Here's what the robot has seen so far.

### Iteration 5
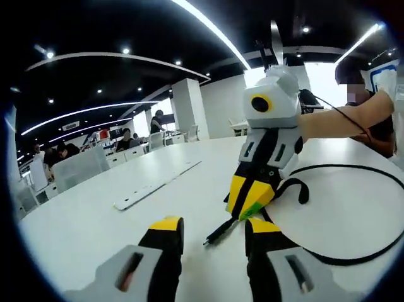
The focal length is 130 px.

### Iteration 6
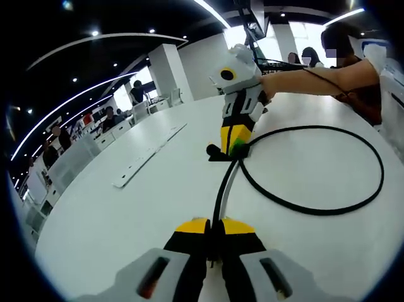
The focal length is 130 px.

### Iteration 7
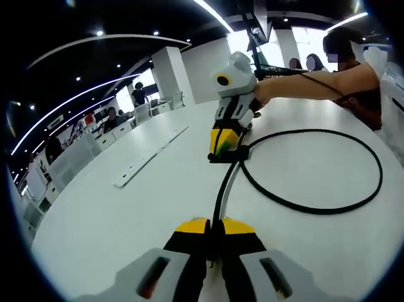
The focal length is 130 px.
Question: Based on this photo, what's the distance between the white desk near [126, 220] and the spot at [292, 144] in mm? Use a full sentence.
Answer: The spot at [292, 144] lies at a distance from the white desk near [126, 220] of about 293 mm.

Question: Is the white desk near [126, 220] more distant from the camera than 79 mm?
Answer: Yes.

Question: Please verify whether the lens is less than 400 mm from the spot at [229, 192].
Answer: Yes.

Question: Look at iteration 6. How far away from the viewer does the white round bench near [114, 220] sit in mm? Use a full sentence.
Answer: As far as I can tell, the white round bench near [114, 220] is 153 mm from the camera.

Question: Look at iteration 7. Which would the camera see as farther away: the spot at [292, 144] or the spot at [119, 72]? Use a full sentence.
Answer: Of the spot at [292, 144] and the spot at [119, 72], the camera is farther from the spot at [119, 72].

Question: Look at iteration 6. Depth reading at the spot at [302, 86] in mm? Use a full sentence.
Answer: As far as I can tell, the spot at [302, 86] is 214 mm from the camera.

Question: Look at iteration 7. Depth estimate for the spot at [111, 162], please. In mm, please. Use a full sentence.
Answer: The spot at [111, 162] appears at a camera distance of 384 mm.

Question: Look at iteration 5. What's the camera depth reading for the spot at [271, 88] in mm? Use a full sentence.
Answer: The camera is separated from the spot at [271, 88] by 127 mm.

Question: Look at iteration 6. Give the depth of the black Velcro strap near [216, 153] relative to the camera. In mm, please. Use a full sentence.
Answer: The picture puts the black Velcro strap near [216, 153] at a depth of 224 mm.

